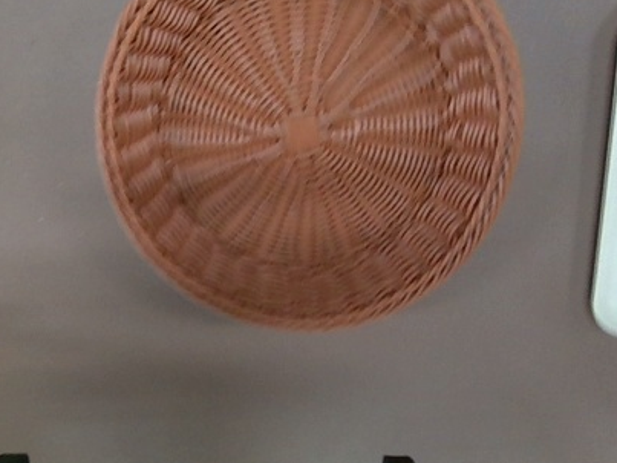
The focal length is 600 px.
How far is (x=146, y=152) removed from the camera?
44.4cm

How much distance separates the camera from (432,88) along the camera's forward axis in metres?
0.449

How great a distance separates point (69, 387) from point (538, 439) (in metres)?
0.441

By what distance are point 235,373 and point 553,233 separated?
0.295m

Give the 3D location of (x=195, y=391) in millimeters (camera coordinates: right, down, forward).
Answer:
(-106, 149, 536)

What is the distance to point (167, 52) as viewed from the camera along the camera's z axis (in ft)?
1.409

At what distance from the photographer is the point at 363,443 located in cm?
55.7

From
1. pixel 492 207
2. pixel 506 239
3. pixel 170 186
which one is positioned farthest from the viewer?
pixel 506 239

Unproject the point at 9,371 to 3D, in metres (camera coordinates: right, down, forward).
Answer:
(-0.280, 0.131, 0.526)

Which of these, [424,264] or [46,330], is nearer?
[424,264]

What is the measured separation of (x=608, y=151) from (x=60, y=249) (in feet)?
1.472

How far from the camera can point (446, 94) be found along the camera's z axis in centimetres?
44.8

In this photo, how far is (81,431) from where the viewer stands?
0.547 m

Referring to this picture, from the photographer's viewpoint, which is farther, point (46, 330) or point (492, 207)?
point (46, 330)

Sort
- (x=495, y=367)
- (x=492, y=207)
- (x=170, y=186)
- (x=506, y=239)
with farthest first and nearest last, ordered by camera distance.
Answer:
(x=495, y=367)
(x=506, y=239)
(x=170, y=186)
(x=492, y=207)

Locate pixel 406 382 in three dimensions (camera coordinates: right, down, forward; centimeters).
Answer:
(8.8, 13.7, 53.8)

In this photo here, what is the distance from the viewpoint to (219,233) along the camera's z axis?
47.9cm

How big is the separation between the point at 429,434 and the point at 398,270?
0.186m

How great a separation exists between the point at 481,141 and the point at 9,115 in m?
0.360

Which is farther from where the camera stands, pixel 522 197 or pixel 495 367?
pixel 495 367

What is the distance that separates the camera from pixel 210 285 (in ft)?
1.496

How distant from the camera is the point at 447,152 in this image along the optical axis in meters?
0.460

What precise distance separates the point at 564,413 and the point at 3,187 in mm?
532
